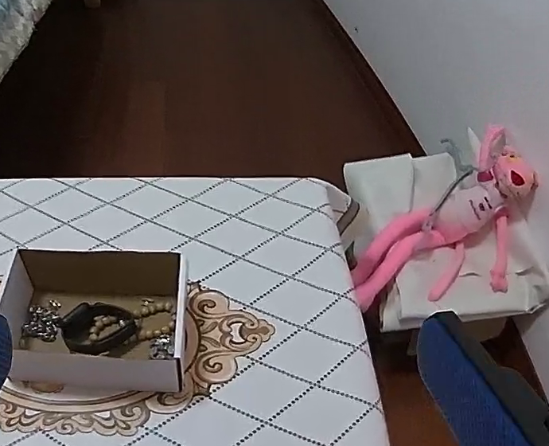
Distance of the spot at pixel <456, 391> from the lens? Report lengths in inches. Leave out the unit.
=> 3.8
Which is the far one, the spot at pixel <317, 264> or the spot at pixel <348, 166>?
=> spot at pixel <348, 166>
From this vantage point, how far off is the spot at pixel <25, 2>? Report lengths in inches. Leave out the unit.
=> 41.6
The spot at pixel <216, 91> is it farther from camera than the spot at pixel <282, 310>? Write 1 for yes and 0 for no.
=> 1
